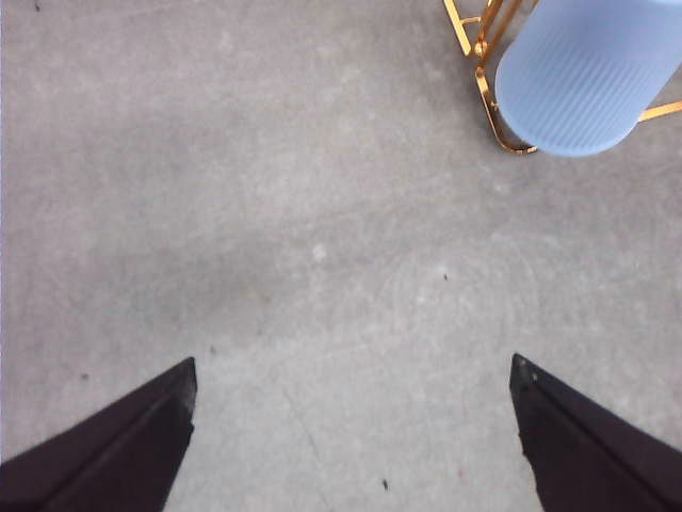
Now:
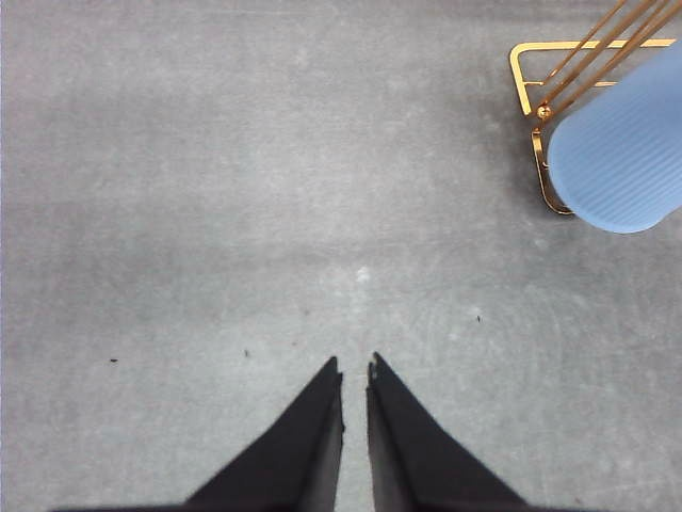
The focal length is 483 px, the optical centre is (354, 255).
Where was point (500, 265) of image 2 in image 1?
[461, 218]
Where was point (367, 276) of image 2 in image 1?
[323, 253]
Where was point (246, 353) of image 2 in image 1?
[212, 350]
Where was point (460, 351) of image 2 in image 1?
[430, 313]
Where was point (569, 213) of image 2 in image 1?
[526, 151]
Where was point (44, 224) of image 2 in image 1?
out of view
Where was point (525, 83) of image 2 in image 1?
[463, 22]
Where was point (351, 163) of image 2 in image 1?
[291, 141]
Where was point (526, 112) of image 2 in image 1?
[467, 52]
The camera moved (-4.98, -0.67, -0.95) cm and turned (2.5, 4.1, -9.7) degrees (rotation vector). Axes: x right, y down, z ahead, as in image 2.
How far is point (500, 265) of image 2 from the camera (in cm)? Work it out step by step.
In image 1: (461, 218)
Lens distortion: small
Without the rotation = (461, 218) rotated by (-2.5, -4.1, 9.7) degrees = (428, 255)
Disparity in x = 428 - 500 = -72 px
Pixels from centre = 428 - 354 = 74 px
Depth = (focal length * move right - pixels from centre * move ahead) / disparity = (483 * (-4.98) - 74 * (-0.95)) / (-72) = (-2405.34 - (-70.3)) / (-72) = -2335.04 / (-72) = 32.4 cm
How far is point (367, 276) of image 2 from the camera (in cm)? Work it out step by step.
In image 1: (323, 253)
Lens distortion: small
Without the rotation = (323, 253) rotated by (-2.5, -4.1, 9.7) degrees = (287, 266)
Disparity in x = 287 - 367 = -80 px
Pixels from centre = 287 - 354 = -67 px
Depth = (focal length * move right - pixels from centre * move ahead) / disparity = (483 * (-4.98) - (-67) * (-0.95)) / (-80) = (-2405.34 - 63.65) / (-80) = -2468.99 / (-80) = 30.9 cm
